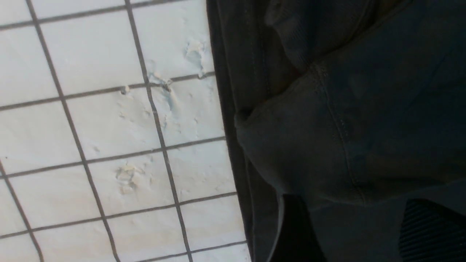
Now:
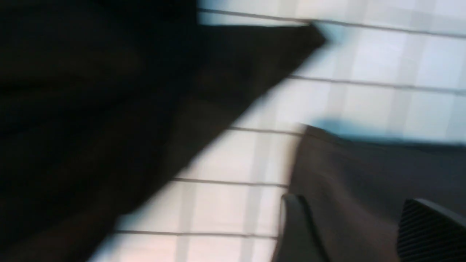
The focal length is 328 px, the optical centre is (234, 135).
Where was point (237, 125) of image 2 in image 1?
out of view
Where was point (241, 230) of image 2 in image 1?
out of view
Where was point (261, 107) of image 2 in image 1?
out of view
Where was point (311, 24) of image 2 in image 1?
out of view
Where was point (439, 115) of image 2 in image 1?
out of view
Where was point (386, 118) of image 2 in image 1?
out of view
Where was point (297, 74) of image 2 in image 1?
out of view
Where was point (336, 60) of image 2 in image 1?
out of view
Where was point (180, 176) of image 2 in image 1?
out of view
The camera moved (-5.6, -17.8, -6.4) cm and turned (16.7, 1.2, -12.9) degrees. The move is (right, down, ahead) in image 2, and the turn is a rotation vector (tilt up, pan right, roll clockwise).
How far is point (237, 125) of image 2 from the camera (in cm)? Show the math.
Same point in image 1: out of view, so can't triangulate
Depth by eye: about 22.8 cm
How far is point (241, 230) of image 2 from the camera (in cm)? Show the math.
Same point in image 1: out of view, so can't triangulate
Depth by eye: about 23.8 cm
